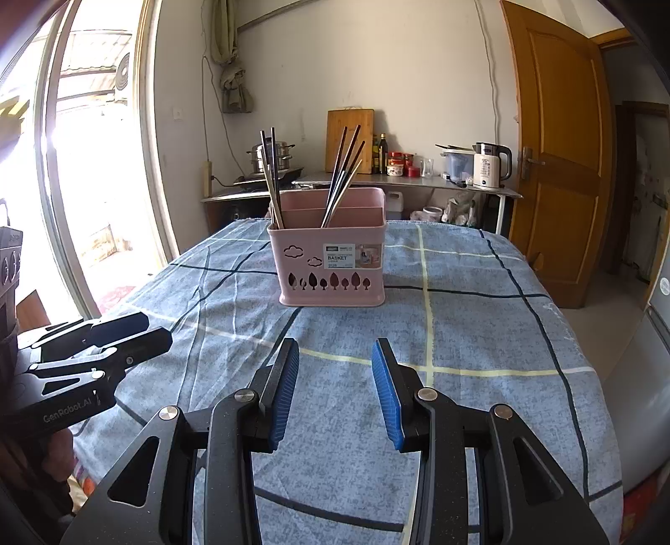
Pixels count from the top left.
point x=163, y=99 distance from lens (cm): 92.3
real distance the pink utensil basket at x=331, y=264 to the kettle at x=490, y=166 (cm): 112.4
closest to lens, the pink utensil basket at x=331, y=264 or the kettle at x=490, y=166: pink utensil basket
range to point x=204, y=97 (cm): 117.6
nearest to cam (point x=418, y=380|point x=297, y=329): point x=418, y=380
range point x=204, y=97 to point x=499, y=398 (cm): 189.6
